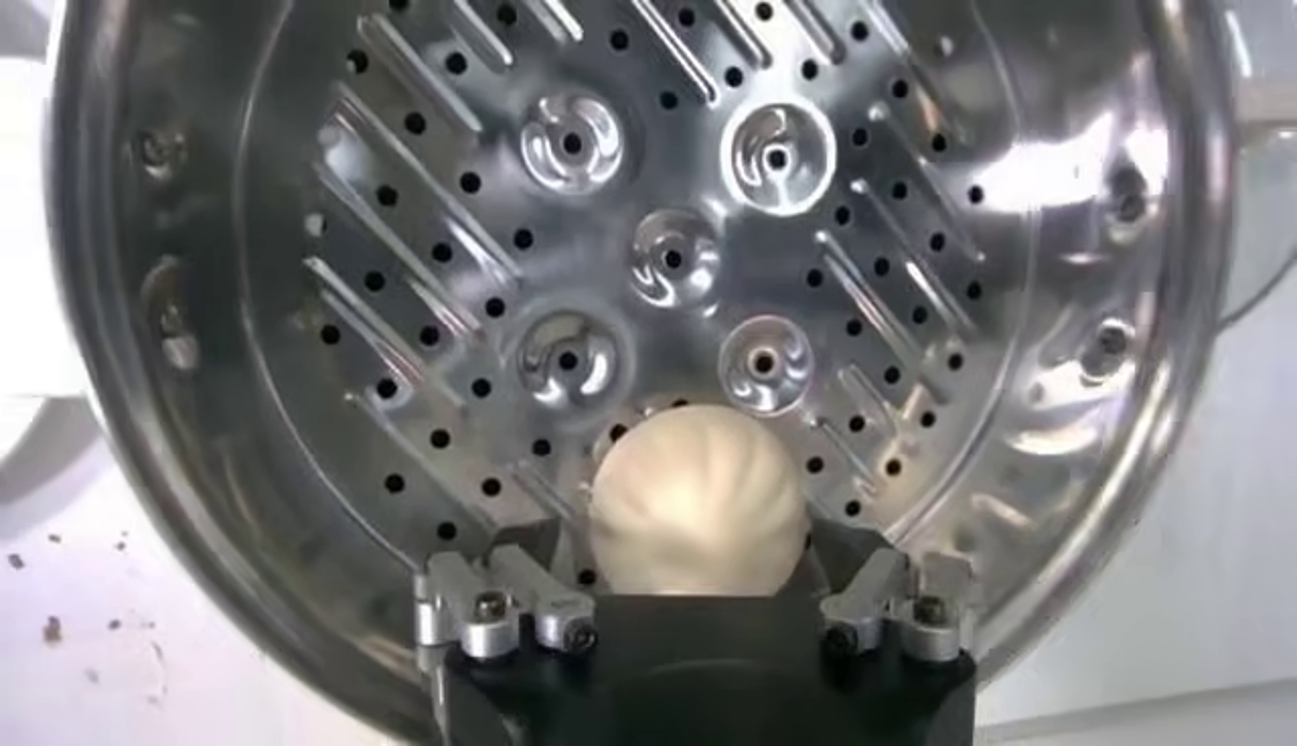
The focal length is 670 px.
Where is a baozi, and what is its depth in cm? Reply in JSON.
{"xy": [694, 507], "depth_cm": 22.6}
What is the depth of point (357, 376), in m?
0.218
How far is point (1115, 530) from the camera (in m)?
0.194
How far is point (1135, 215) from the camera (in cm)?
21.3
